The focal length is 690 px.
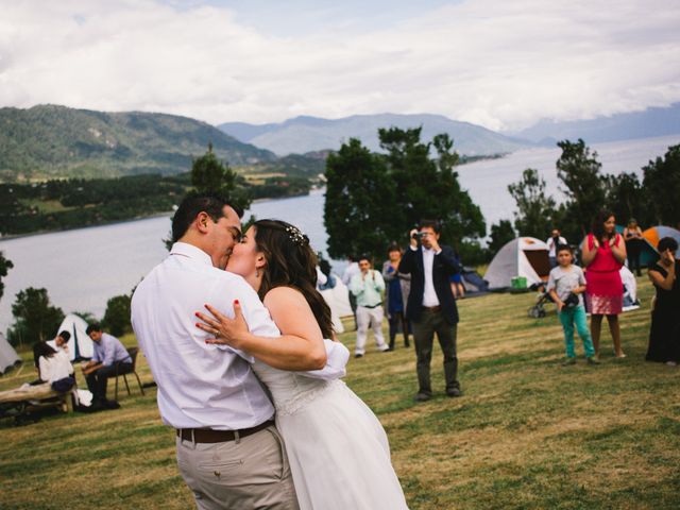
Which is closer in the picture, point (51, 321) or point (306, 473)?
point (306, 473)

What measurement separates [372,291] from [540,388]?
5.90m

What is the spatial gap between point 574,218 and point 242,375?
41.0 m

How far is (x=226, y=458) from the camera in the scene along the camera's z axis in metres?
2.83

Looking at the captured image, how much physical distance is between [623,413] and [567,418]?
52 centimetres

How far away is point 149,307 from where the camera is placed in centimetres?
293

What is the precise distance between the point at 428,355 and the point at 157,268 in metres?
6.13

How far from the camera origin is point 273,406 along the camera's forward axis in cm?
301

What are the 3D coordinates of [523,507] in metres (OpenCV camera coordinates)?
(1.30, 1.79, 4.93)

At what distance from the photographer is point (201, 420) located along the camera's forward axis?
111 inches

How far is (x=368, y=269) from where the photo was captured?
14.1 metres

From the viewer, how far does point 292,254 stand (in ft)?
10.5

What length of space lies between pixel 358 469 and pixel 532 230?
150ft

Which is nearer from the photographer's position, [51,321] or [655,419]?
[655,419]

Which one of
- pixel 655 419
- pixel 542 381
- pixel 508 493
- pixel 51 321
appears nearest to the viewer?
pixel 508 493

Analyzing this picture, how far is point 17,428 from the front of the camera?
1238 centimetres

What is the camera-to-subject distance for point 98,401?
42.9ft

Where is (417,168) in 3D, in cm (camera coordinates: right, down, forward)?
(589, -662, 5309)

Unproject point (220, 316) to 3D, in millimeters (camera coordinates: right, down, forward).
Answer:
(-462, 236, 2682)

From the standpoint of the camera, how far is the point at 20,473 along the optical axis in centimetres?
866

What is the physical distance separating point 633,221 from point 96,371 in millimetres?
16012

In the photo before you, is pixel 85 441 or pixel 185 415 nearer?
pixel 185 415

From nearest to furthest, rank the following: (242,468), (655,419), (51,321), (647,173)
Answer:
(242,468) < (655,419) < (51,321) < (647,173)
